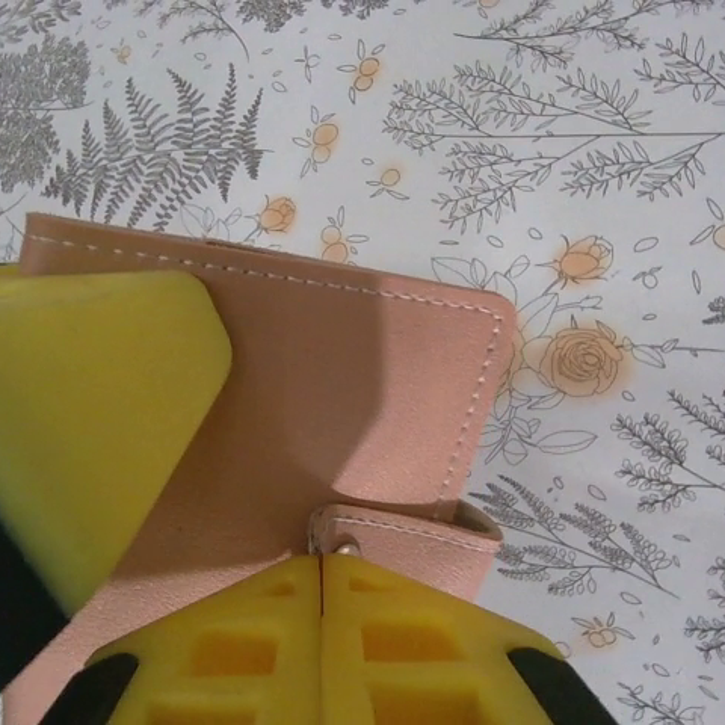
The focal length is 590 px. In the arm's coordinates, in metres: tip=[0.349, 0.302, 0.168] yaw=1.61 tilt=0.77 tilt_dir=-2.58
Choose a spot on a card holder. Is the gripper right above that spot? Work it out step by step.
Card holder: at (340, 379)
Going straight down, the gripper lands at: (489, 524)
Offset right in the image ~ 0.006 m (measured parallel to the ground, though from here the point appears left of the landing spot)
Offset up in the image ~ 0.033 m
Image right, in the arm's axes = (cos(yaw), sin(yaw)) = (cos(1.61), sin(1.61)) = (-0.039, 0.999)
Image up, in the arm's axes = (-sin(yaw), cos(yaw)) = (-0.999, -0.039)
Move = offset right * image right + offset up * image up = 0.006 * (-0.039, 0.999) + 0.033 * (-0.999, -0.039) = (-0.033, 0.005) m
New position = tip + move = (0.349, 0.302) + (-0.033, 0.005) = (0.316, 0.307) m
Length of the move = sqrt((-0.033)**2 + 0.005**2) = 0.033 m
Lined up (within 0.02 m)? 0.033 >= 0.02, so no
